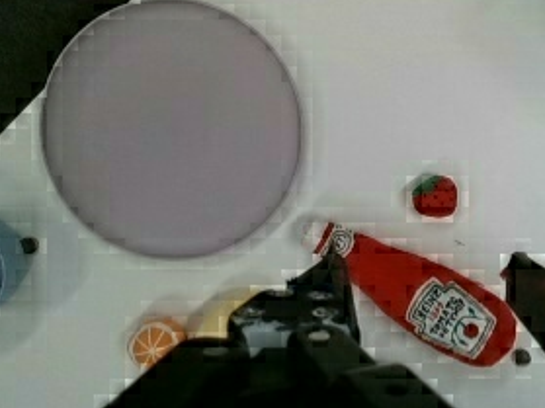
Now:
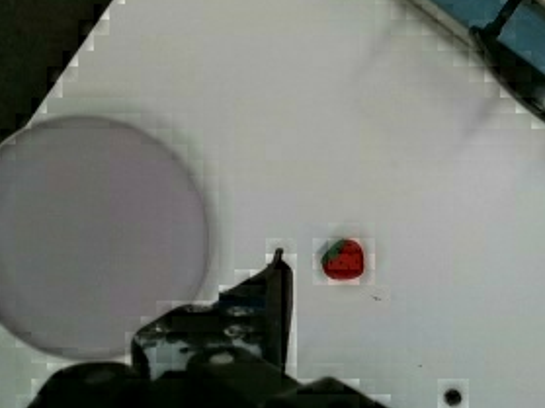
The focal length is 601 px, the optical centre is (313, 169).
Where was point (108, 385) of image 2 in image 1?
on the gripper
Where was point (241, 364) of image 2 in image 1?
on the gripper
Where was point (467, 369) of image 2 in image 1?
out of view
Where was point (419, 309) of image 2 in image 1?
hidden
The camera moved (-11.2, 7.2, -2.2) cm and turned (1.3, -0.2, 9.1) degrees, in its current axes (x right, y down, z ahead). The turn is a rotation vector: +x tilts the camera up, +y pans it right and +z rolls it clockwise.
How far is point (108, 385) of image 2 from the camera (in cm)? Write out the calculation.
Match in image 1: it moves with the camera, so can't triangulate
Estimated depth ≈ 9.3 cm
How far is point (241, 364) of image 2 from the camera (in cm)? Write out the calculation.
Match in image 1: it moves with the camera, so can't triangulate
Estimated depth ≈ 10.0 cm
